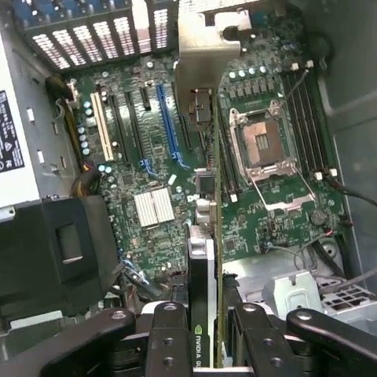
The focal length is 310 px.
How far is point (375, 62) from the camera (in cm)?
30.7
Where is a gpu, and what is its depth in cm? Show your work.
Location: (202, 260)
Edges: (187, 295), (216, 295)
Span in the image = 216 - 187 = 29 px
Real span: about 1.2 cm
Depth = focal length * real span / span in the image = 310 * 1.2 / 29 = 12.8 cm
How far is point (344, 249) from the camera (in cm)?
43.0
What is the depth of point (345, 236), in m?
0.427
